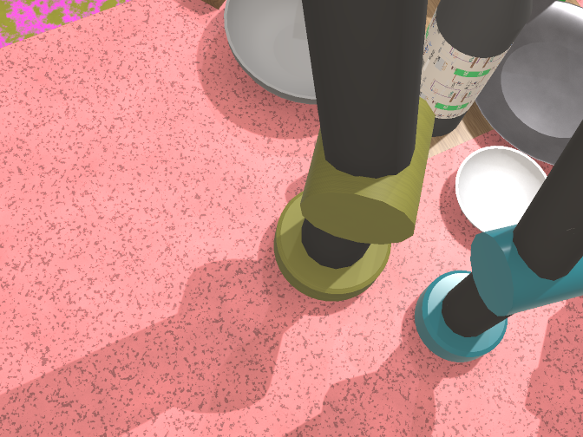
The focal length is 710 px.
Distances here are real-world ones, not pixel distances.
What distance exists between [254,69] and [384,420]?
0.38 m

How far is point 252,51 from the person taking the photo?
76.6 cm

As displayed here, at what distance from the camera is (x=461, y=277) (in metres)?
0.67

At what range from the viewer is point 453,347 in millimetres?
647

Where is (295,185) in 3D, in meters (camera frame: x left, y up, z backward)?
(-0.004, 0.034, -0.727)

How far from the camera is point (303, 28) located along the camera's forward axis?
2.603ft

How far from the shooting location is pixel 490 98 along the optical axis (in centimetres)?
77.7

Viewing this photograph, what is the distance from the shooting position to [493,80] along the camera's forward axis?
792 mm

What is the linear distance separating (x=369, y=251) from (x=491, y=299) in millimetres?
167

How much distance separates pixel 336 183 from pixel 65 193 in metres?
0.33

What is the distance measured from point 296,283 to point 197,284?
3.69 inches

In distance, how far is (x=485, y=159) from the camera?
74.7 centimetres

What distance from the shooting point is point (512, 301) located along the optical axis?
494 mm

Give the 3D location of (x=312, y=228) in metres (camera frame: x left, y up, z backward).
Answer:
(-0.018, -0.009, -0.616)

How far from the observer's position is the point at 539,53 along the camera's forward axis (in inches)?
32.18

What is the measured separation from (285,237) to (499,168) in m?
0.25

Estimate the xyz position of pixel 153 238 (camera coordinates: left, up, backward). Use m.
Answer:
(0.131, -0.019, -0.691)

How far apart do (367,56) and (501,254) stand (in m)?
0.20
